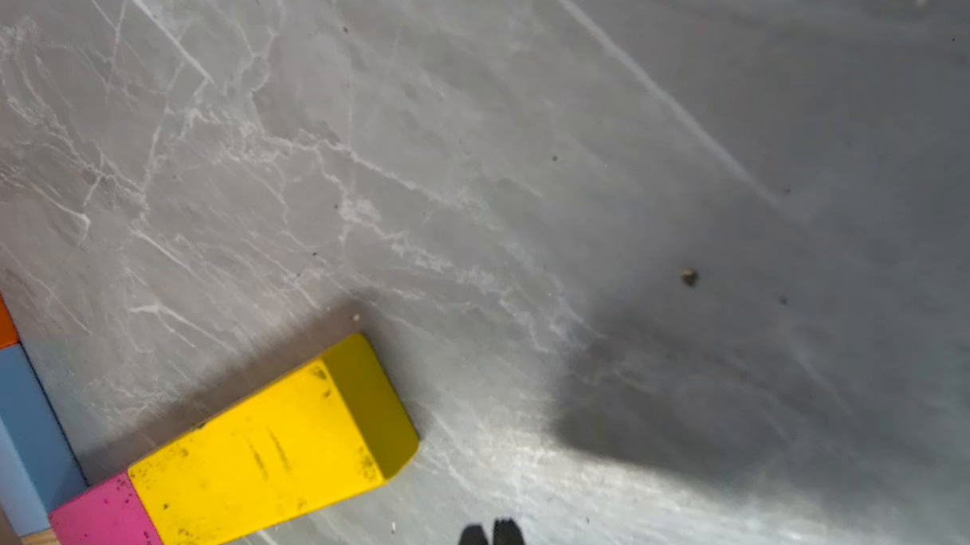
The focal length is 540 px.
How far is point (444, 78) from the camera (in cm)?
10.4
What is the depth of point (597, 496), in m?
0.110
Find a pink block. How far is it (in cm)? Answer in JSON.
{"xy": [104, 527], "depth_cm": 16.8}
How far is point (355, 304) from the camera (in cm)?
12.6
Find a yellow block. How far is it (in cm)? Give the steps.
Pixel: (316, 441)
Edge pixels: (244, 401), (303, 513)
Size in pixels = sqrt((303 - 244)^2 + (513 - 401)^2) = 127 px
Real size: about 2.9 cm
Depth = focal length * real size / size in pixels = 540 * 2.9 / 127 = 12.3 cm
